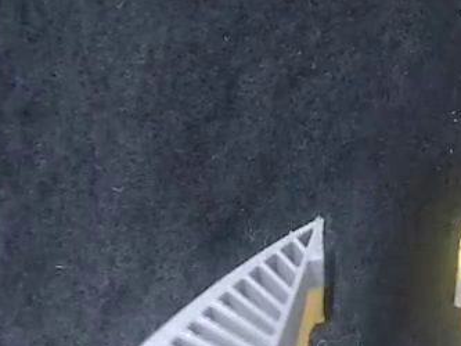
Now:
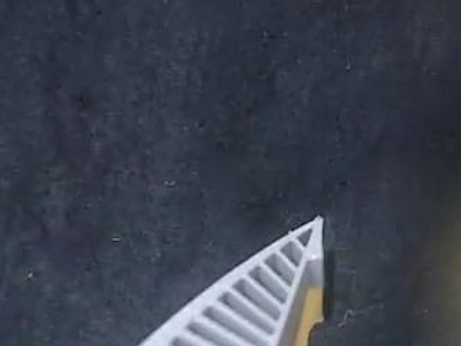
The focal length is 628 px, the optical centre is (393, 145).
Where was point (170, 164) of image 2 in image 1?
[122, 180]
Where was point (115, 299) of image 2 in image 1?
[57, 337]
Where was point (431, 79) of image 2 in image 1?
[403, 79]
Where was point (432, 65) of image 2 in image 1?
[404, 65]
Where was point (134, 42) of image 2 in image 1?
[86, 50]
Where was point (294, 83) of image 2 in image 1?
[256, 88]
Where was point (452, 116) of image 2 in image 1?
[427, 118]
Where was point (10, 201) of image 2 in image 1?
out of view
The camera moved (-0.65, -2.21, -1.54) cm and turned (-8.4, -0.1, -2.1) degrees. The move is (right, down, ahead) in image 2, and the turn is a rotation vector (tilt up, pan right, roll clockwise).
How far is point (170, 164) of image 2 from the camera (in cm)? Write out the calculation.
In image 1: (122, 180)
Lens distortion: small
Corrected for the turn = (122, 180) rotated by (8.4, 0.1, 2.1) degrees = (123, 78)
Disparity in y = 78 - 164 = -86 px
Pixels from centre = 78 - 145 = -67 px
Depth = (focal length × move down - pixels from centre × move ahead) / disparity = (628 × (-2.21) - (-67) × (-1.54)) / (-86) = (-1387.88 - 103.18) / (-86) = -1491.06 / (-86) = 17.3 cm
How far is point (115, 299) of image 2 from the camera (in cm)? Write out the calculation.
In image 1: (57, 337)
Lens distortion: small
Corrected for the turn = (57, 337) rotated by (8.4, 0.1, 2.1) degrees = (64, 228)
Disparity in y = 228 - 299 = -71 px
Pixels from centre = 228 - 145 = 83 px
Depth = (focal length × move down - pixels from centre × move ahead) / disparity = (628 × (-2.21) - 83 × (-1.54)) / (-71) = (-1387.88 - (-127.82)) / (-71) = -1260.06 / (-71) = 17.7 cm
